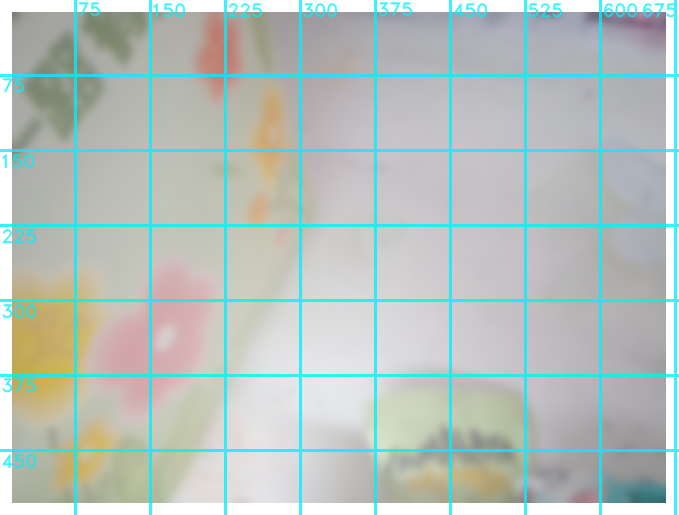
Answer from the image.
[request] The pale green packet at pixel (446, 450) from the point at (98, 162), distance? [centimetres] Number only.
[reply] 19.2
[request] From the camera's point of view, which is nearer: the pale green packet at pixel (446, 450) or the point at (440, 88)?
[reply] pale green packet at pixel (446, 450)
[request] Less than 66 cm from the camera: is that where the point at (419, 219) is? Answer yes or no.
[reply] yes
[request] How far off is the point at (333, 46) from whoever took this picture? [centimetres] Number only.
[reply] 41.1
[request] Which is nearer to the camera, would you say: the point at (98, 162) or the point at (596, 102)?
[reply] point at (98, 162)
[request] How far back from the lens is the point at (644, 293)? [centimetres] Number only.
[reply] 28.8
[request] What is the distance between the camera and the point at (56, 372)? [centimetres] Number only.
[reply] 17.2
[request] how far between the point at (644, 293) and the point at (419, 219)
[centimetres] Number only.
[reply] 13.9
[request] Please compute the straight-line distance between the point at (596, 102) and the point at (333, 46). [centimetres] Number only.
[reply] 19.6
